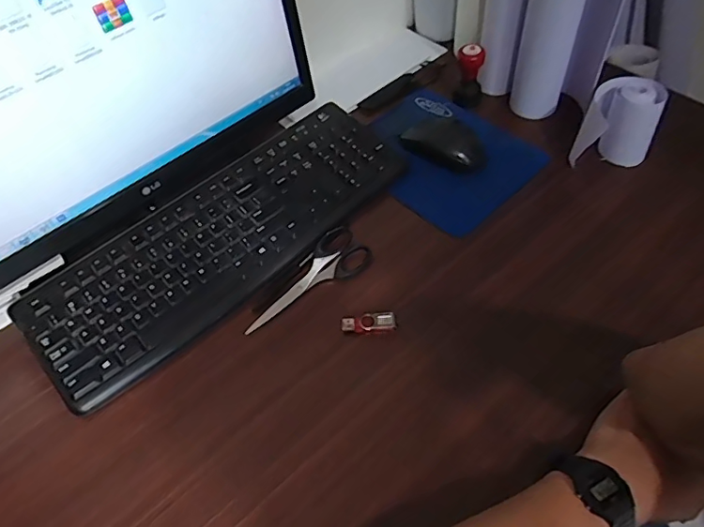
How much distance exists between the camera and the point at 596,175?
24.03 inches

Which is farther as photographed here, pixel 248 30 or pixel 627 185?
pixel 627 185

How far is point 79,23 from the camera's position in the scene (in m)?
0.423

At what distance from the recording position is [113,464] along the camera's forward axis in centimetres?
45.8

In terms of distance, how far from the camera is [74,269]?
55.8cm

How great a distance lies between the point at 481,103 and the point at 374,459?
490 millimetres

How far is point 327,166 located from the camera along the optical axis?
2.068 feet

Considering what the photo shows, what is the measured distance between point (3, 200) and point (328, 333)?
31.5cm

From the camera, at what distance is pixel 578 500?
1.194 feet

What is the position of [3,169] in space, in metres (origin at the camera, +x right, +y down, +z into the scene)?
(-0.297, -0.080, 0.445)

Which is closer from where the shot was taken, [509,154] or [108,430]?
[108,430]

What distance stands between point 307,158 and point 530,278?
0.295 meters

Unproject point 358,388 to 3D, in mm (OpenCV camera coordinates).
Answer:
(6, 115, 480)

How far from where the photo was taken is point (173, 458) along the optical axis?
45.8cm

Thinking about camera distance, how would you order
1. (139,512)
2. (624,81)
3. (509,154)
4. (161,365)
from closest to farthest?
(139,512), (161,365), (624,81), (509,154)

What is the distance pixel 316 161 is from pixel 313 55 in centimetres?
42.6

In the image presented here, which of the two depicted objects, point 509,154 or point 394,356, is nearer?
point 394,356

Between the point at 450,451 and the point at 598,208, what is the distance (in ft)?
1.077

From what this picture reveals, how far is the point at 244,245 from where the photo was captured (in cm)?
57.0

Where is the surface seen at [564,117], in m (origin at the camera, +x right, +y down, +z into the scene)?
(0.270, -0.185, 0.663)

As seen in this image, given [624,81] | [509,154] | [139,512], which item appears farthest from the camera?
[509,154]

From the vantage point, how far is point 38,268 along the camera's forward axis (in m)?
0.539

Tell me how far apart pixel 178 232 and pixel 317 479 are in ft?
0.996
